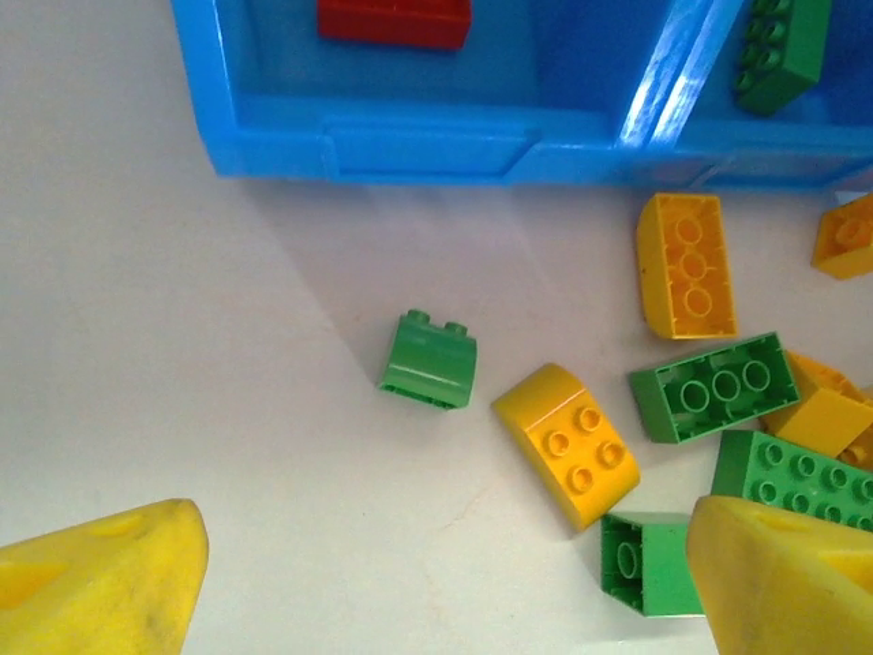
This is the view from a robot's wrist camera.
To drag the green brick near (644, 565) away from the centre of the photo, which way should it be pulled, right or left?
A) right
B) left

A

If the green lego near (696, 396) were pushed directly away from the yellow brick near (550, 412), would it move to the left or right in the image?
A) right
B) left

A

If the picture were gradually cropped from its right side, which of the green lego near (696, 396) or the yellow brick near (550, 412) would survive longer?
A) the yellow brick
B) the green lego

A

